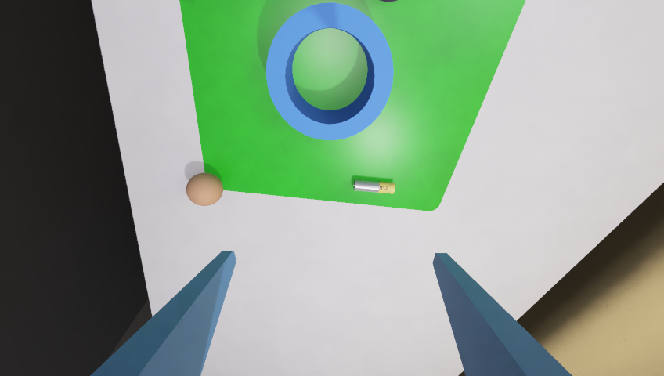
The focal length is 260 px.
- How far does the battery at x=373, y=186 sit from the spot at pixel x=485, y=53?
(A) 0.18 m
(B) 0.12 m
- (A) 0.18 m
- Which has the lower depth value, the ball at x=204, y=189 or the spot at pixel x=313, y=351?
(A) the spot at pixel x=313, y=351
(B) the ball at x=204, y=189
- (B) the ball at x=204, y=189
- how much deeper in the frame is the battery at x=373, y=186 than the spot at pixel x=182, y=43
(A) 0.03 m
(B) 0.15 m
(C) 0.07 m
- (C) 0.07 m
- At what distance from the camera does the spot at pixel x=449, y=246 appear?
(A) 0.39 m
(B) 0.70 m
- (A) 0.39 m
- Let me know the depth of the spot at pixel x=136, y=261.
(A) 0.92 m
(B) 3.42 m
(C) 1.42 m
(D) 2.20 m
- (A) 0.92 m
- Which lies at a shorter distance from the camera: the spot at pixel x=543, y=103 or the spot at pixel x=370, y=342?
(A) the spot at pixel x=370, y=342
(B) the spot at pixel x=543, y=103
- (B) the spot at pixel x=543, y=103
